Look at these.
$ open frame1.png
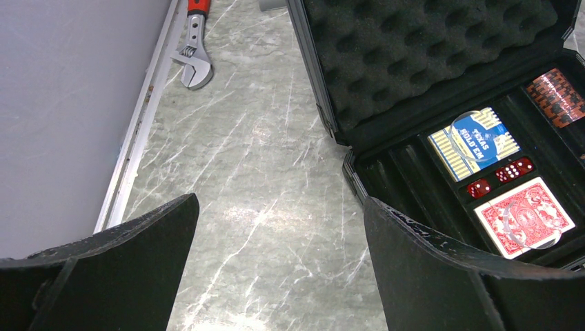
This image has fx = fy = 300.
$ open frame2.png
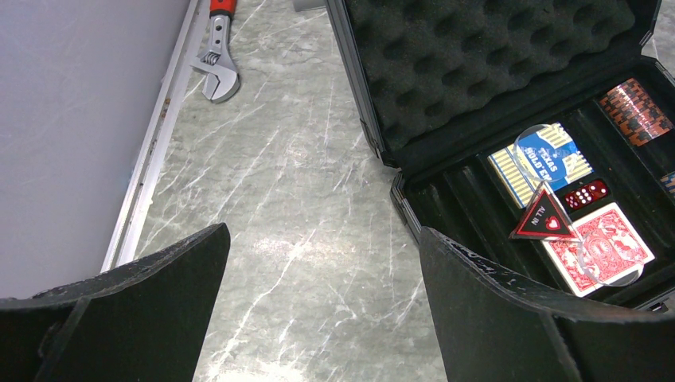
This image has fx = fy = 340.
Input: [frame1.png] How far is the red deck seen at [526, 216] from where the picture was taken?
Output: 33.6 centimetres
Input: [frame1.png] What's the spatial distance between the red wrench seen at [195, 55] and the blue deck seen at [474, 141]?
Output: 40.1 centimetres
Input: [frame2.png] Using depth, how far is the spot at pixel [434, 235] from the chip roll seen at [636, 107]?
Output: 38.1 centimetres
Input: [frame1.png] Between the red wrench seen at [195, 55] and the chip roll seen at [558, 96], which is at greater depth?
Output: the red wrench
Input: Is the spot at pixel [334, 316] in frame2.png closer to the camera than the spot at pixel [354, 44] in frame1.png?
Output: no
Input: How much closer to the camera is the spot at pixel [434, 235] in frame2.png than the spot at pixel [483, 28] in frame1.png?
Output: 20.6 centimetres
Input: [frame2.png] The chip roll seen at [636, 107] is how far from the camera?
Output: 36.1 centimetres
